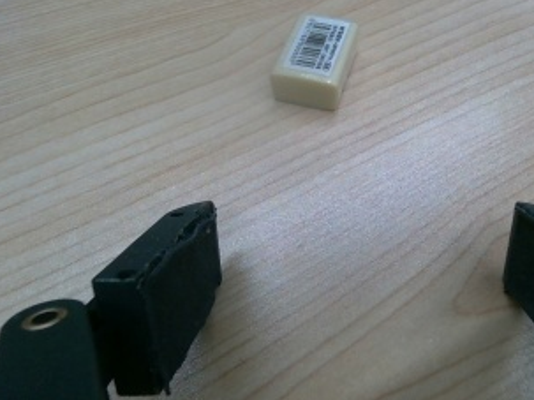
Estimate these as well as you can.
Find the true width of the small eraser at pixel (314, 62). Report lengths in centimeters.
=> 2.2 cm.
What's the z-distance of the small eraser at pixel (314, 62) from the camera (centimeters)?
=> 12.5 cm.
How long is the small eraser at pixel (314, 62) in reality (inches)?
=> 1.3 in.
